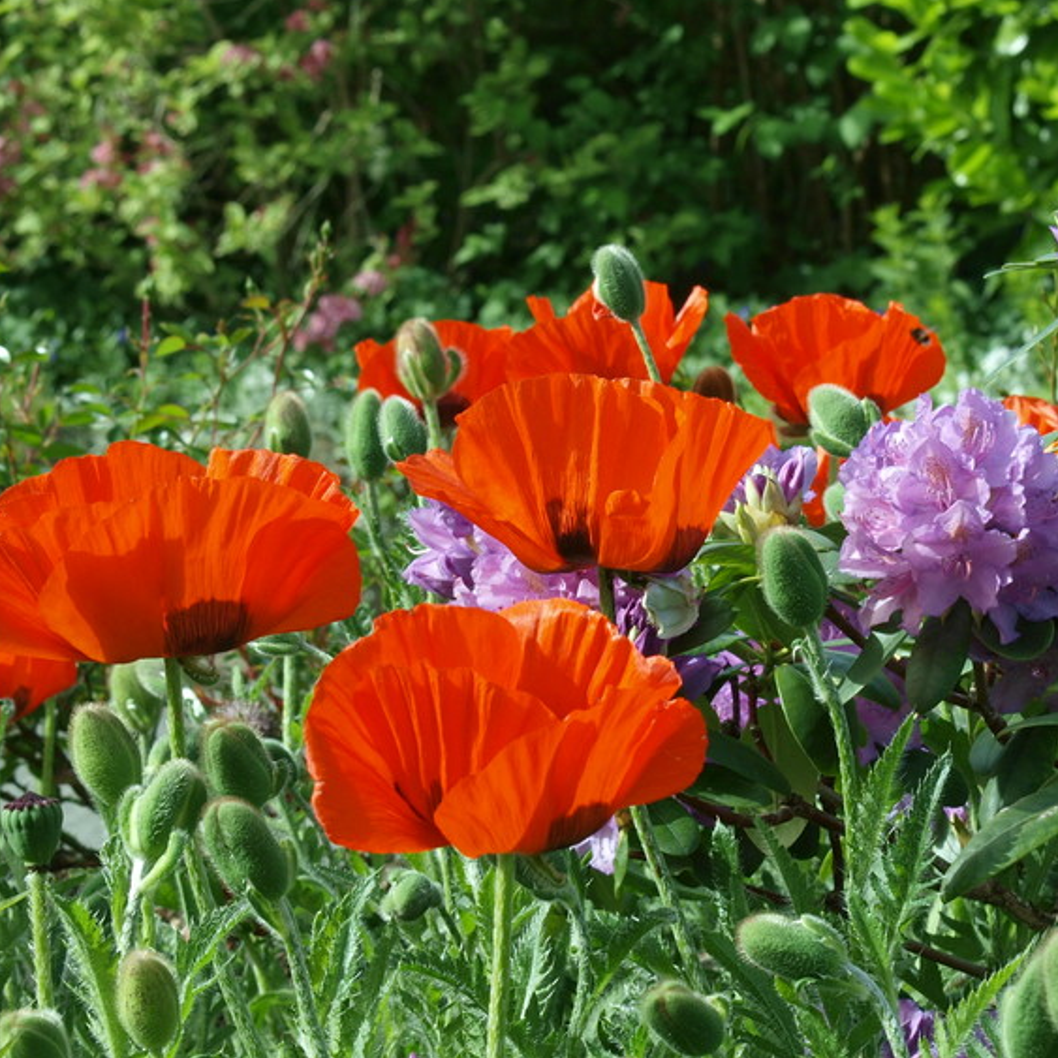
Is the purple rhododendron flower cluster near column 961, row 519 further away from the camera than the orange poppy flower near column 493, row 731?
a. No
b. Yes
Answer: b
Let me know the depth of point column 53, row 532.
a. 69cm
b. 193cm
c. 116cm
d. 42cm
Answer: c
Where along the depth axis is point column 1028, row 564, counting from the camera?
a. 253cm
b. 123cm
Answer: b
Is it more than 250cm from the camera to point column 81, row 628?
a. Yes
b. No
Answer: b
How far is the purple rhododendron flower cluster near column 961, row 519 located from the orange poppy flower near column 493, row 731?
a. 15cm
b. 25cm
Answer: b
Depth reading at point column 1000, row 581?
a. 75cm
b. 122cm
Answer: b
